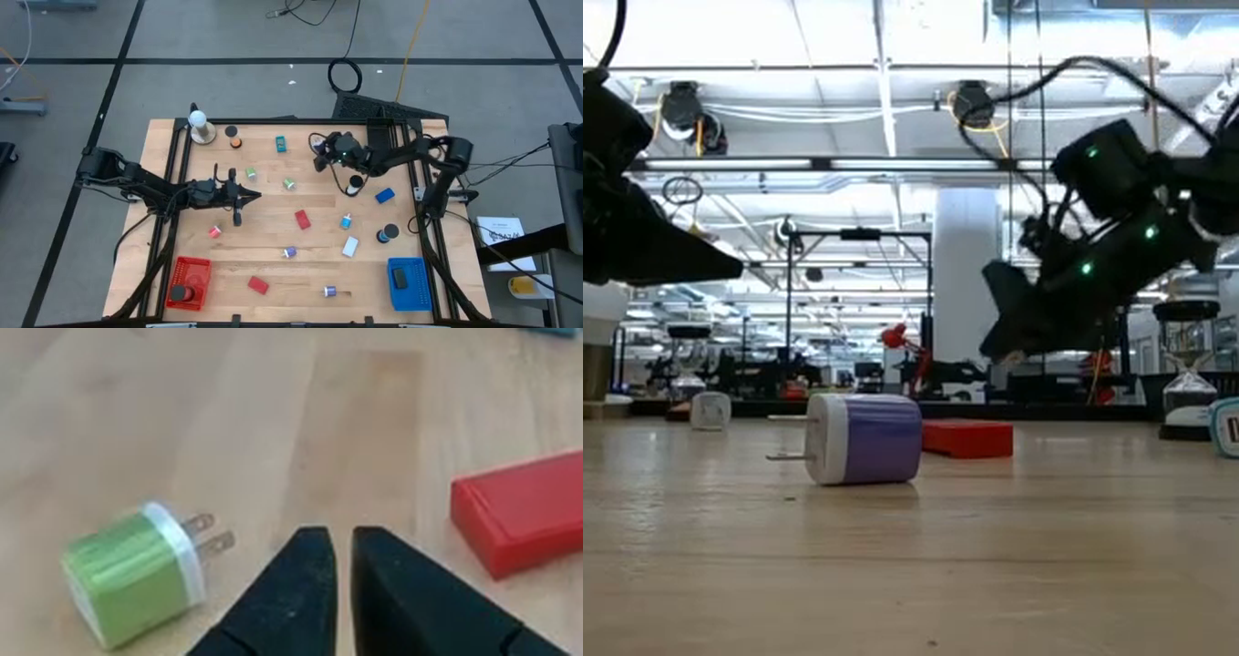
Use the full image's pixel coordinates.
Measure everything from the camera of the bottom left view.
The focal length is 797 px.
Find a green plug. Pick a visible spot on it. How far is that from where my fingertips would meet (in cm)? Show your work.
Where the fingertips would meet: at (334, 553), depth: about 11.0 cm
Green plug: at (128, 573), depth: about 22.8 cm
Forward = object depth - fingertip depth = 22.8 - 11.0 = 11.8 cm
Right of the fingertips: about -4.8 cm
Down from the fingertips: about 2.7 cm
Distance = sqrt(forward^2 + right^2 + down^2) = sqrt(11.8^2 + (-4.8)^2 + 2.7^2) = 13.0 cm
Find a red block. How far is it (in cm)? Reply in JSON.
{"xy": [562, 505], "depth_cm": 25.4}
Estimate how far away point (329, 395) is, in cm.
34.9
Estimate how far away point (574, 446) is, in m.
0.30
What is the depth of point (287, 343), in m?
0.39
